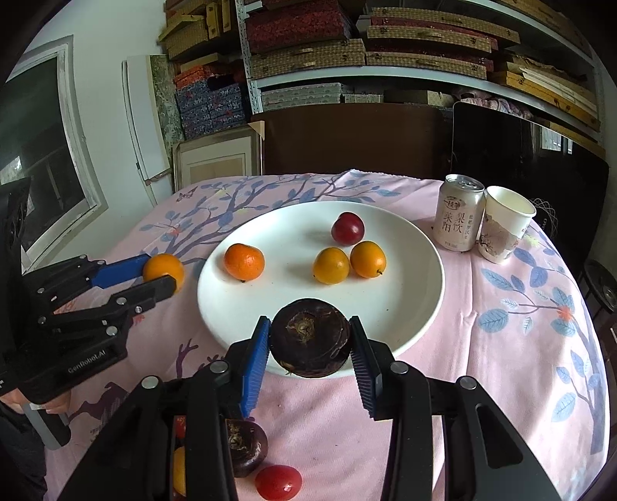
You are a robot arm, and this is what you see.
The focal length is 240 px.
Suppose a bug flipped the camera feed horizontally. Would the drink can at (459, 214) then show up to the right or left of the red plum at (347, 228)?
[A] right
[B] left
B
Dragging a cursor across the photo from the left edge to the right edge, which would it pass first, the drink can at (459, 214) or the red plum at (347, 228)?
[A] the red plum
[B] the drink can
A
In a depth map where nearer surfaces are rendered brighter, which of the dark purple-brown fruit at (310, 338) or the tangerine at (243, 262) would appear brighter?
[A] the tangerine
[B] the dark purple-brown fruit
B
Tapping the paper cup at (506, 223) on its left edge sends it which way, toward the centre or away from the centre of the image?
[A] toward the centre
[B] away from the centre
B
